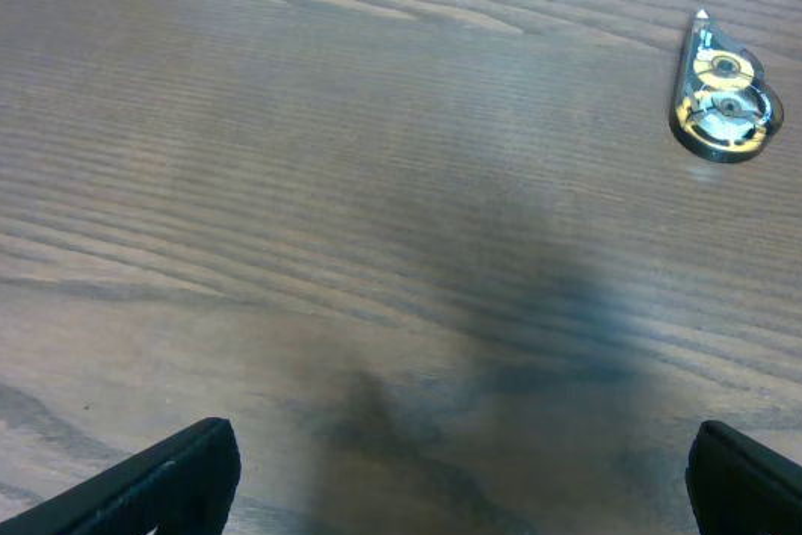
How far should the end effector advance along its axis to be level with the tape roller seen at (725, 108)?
16.5 cm in the pointing direction.

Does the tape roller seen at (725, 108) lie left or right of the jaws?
Right, that's it.

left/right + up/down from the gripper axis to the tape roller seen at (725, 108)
Move the gripper 12.3 cm to the right and 4.2 cm up.

